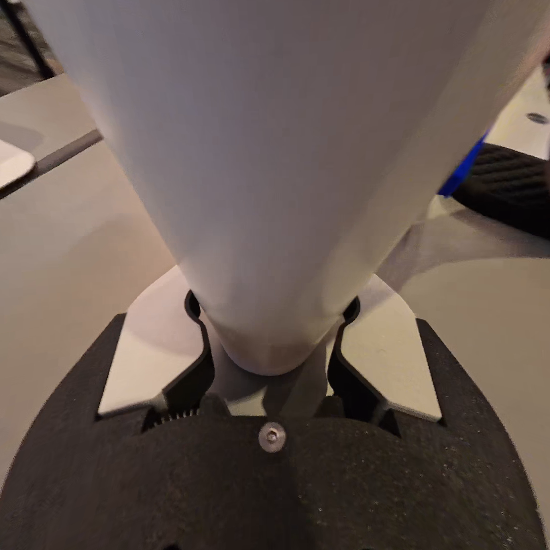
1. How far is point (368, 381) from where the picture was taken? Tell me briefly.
Maybe 6.5cm.
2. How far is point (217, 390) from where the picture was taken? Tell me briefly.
Maybe 15.4cm.
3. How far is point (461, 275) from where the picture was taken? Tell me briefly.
Maybe 21.5cm.
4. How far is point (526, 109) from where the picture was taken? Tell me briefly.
Maybe 40.4cm.
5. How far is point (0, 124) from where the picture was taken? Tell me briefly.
Maybe 28.0cm.
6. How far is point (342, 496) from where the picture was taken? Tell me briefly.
Maybe 4.2cm.
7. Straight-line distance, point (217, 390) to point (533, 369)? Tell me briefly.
Approximately 23.6cm.
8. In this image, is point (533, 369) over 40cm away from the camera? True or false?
False
